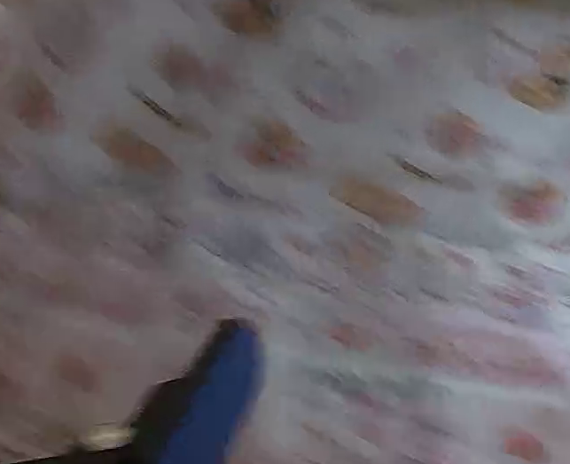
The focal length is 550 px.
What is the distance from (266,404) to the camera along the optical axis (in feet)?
0.635

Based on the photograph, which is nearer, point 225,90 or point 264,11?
point 264,11

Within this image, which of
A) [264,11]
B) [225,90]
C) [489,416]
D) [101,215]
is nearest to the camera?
[489,416]

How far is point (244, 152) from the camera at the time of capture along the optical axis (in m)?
0.265

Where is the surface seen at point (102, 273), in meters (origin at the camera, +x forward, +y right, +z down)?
(0.245, -0.086, 0.020)

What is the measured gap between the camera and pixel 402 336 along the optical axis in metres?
0.218

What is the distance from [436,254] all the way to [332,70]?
3.95 inches

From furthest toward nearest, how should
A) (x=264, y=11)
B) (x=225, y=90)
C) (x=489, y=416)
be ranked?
(x=225, y=90), (x=264, y=11), (x=489, y=416)

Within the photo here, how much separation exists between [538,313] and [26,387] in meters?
0.225

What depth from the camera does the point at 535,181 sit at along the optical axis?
24.4 centimetres

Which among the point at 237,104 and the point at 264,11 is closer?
the point at 264,11

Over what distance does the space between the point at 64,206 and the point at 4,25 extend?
102 millimetres

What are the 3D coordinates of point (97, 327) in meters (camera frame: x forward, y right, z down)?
(0.222, -0.082, 0.041)

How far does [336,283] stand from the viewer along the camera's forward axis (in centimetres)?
24.1

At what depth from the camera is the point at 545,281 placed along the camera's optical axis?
244 mm

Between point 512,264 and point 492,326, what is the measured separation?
45 mm

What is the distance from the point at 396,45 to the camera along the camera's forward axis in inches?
8.38

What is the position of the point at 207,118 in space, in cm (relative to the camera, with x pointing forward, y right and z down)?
(25.7, -3.8, -5.3)

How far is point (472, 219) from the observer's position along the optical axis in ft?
0.871

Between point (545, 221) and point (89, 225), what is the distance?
23.7 cm

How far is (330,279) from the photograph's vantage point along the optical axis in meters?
0.243

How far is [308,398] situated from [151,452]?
12.5 centimetres

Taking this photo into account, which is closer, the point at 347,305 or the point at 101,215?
the point at 347,305
